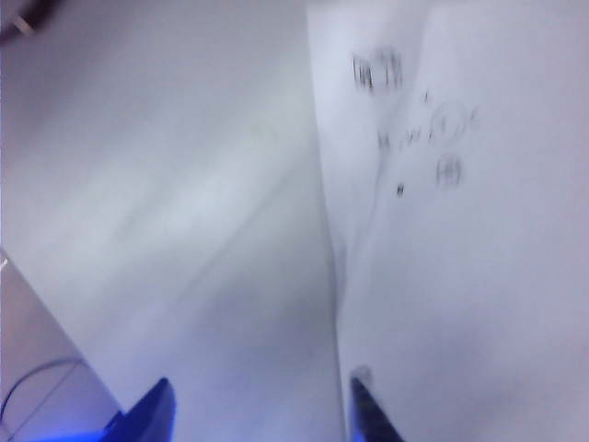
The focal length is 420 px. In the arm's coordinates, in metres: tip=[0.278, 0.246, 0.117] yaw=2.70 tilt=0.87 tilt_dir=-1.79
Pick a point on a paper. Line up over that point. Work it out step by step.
Paper: pixel (479, 231)
Spot straight below the gripper: (337, 365)
Offset right in the image ≈ 0.064 m
Offset up in the image ≈ 0.057 m
Image right, in the arm's axes = (cos(yaw), sin(yaw)) = (cos(2.70), sin(2.70)) = (-0.904, 0.427)
Image up, in the arm's axes = (-sin(yaw), cos(yaw)) = (-0.427, -0.904)
Move = offset right × image right + offset up × image up = 0.064 × (-0.904, 0.427) + 0.057 × (-0.427, -0.904) = (-0.082, -0.024) m
Target = tip + move = (0.278, 0.246) + (-0.082, -0.024) = (0.196, 0.222) m
Distance to move = √((-0.082)² + (-0.024)²) = 0.085 m
Lined up before moving (within 0.02 m)? 0.085 ≥ 0.02, so no
